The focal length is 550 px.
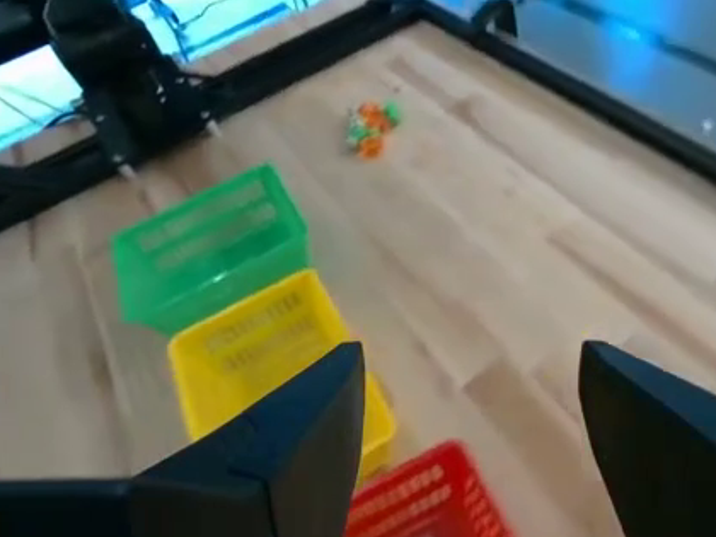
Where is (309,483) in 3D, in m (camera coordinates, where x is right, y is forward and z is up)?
(-0.006, 0.073, -0.028)

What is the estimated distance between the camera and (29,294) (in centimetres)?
57.3

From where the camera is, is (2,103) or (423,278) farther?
(2,103)

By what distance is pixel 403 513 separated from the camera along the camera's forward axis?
318mm

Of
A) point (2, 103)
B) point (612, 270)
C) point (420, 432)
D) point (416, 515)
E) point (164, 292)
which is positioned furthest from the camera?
point (2, 103)

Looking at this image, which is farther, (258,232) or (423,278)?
(258,232)

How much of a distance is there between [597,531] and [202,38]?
9.991ft

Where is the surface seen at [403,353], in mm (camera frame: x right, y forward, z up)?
(35, 413, -64)

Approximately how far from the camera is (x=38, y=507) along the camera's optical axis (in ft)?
0.12

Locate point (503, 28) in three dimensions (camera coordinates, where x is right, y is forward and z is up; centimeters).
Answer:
(18.1, 66.5, 29.8)

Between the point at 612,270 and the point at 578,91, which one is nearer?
the point at 612,270

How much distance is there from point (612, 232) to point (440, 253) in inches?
5.62

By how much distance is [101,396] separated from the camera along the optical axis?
0.47 m

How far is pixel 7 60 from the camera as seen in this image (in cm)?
93.6

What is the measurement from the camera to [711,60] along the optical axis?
6.161ft

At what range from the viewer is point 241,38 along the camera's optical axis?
2.660 feet

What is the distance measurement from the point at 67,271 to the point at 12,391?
0.13 meters

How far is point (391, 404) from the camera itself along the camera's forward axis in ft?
1.27

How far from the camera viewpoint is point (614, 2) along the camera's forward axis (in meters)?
2.29

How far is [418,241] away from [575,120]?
210mm

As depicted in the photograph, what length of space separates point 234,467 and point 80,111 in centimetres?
81.3

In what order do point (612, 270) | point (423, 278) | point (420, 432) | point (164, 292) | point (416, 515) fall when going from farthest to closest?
point (164, 292), point (423, 278), point (612, 270), point (420, 432), point (416, 515)

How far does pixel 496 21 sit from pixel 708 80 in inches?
64.03
